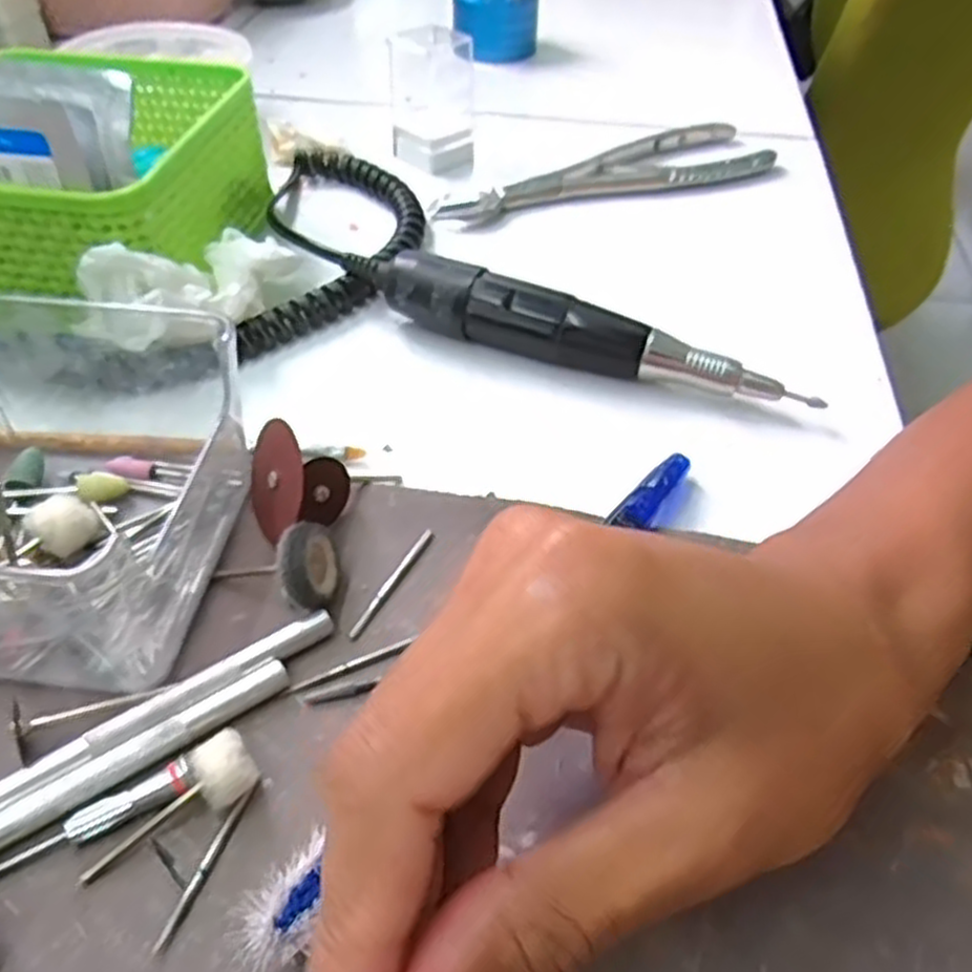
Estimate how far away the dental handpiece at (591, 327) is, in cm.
31.1
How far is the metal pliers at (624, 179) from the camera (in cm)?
42.1
